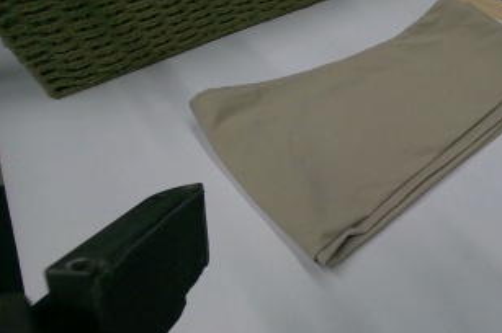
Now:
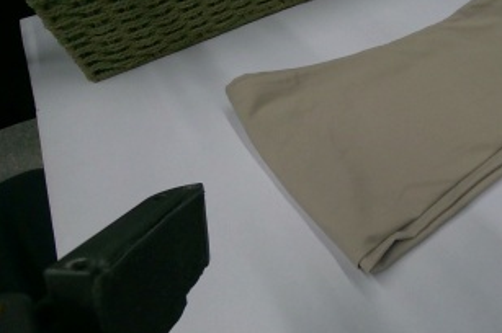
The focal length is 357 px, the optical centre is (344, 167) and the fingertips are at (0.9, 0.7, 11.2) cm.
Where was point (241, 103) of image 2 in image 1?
[204, 116]
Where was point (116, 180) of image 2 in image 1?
[81, 193]
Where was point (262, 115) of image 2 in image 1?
[225, 126]
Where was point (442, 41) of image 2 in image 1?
[392, 57]
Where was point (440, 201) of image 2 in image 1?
[390, 200]
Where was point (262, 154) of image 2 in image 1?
[225, 163]
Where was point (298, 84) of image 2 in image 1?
[259, 97]
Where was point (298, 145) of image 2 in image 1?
[259, 154]
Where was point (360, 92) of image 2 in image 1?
[317, 103]
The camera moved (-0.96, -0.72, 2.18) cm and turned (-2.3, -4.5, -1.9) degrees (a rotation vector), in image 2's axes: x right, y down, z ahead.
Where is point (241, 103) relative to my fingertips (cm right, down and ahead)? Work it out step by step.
Match in image 1: (204, 116)
Lens distortion: small
With the camera's turn undone = (204, 116) rotated by (2.3, 4.5, 1.9) degrees = (237, 99)
Shift in x = 237 - 241 = -4 px, too small to triangulate
Estimated depth ≈ 27.7 cm
Right of the camera = (x - centre x) × depth / focal length = (241 - 344) × 27.7 / 357 = -8.0 cm
Down from the camera = (y - centre y) × depth / focal length = (103 - 167) × 27.7 / 357 = -5.0 cm
From the fingertips = (right, down, depth) - fingertips = (-8.0, -5.0, 27.7) - (0.9, 0.7, 11.2) = (-8.9, -5.7, 16.5) cm
If I closed now, would that point be between the fingertips? no
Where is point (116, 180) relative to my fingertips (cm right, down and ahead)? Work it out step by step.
Match in image 1: (81, 193)
Lens distortion: small, but there's too little parallax to triangulate reliably
Estimated depth ≈ 25.9 cm
Right of the camera ≈ -16.7 cm
Down from the camera ≈ 0.9 cm
From the fingertips = (right, down, depth) - fingertips = (-16.7, 0.9, 25.9) - (0.9, 0.7, 11.2) = (-17.6, 0.2, 14.7) cm
If I closed now, would that point be between the fingertips? no
